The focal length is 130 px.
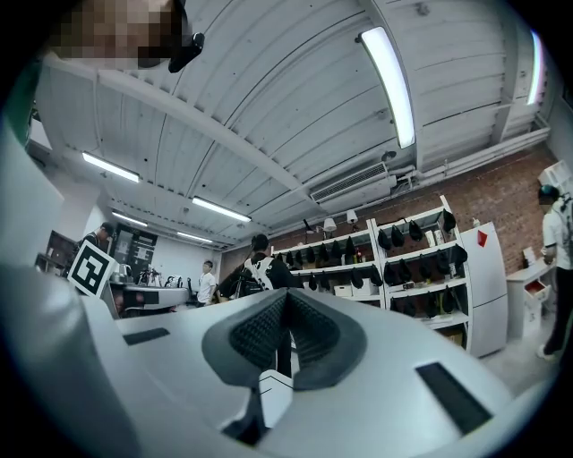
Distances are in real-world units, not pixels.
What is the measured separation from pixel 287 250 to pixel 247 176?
161.6 centimetres

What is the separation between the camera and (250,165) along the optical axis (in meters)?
2.08

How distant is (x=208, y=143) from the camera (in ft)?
5.34

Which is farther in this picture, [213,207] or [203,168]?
[213,207]

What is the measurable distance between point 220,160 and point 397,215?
3215mm

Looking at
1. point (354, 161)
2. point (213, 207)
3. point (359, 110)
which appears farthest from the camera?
point (213, 207)

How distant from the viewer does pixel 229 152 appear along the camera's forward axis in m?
1.83

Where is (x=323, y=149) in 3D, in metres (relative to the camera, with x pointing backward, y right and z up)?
(-1.808, 0.523, 1.094)

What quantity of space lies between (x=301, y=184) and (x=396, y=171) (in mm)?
1690

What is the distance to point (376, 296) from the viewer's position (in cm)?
140.8

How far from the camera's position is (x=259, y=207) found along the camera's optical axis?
3349 mm

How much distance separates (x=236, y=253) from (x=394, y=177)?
18.675 ft

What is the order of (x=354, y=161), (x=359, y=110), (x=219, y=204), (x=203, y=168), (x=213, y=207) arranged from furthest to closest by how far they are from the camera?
(x=219, y=204) → (x=213, y=207) → (x=203, y=168) → (x=354, y=161) → (x=359, y=110)

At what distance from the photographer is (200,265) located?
5.42 m

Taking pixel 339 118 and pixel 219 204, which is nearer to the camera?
pixel 339 118

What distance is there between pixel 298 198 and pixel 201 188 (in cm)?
212.7

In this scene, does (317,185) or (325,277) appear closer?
(325,277)

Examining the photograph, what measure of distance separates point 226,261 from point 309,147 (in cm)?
582.6

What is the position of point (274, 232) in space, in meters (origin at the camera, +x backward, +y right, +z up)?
(-4.282, -0.432, -0.250)

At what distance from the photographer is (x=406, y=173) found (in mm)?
1736

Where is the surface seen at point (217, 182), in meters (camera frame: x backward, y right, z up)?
(-2.457, -1.410, 0.825)

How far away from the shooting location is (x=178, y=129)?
1.32m

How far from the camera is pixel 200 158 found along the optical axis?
1864 mm
